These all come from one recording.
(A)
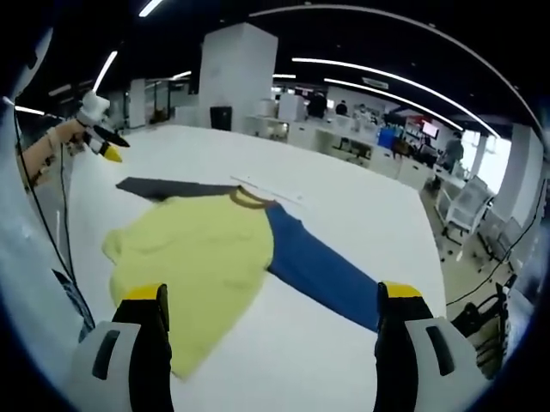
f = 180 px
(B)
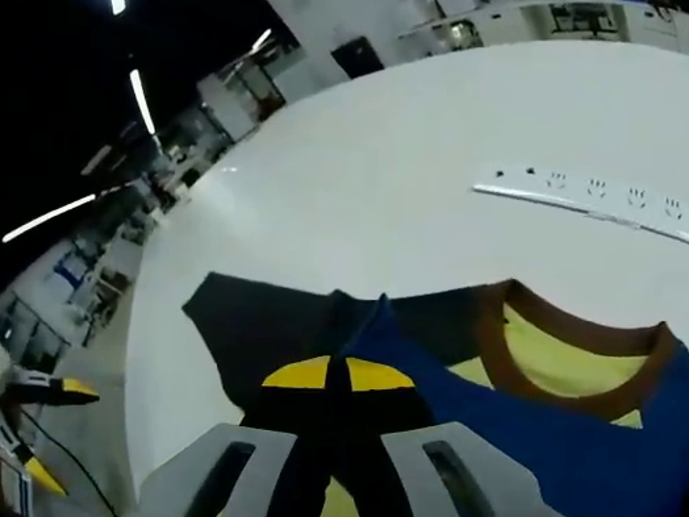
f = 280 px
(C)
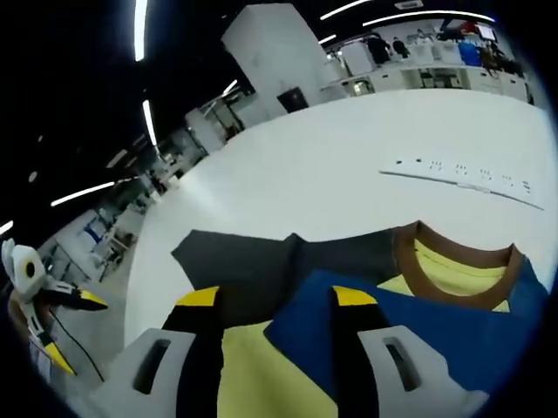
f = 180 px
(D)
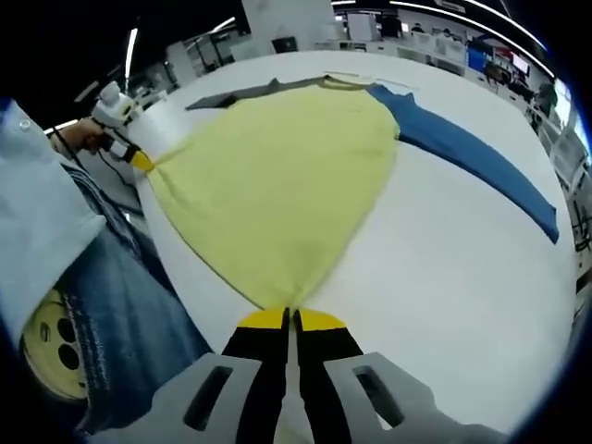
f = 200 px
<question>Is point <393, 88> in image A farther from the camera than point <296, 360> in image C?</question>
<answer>yes</answer>
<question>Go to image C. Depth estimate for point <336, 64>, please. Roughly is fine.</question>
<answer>6 ft</answer>
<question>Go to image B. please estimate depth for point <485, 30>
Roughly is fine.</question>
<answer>4 ft</answer>
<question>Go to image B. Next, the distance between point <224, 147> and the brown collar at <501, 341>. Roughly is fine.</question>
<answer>18 ft</answer>
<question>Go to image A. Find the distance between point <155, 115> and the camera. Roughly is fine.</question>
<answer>16 ft</answer>
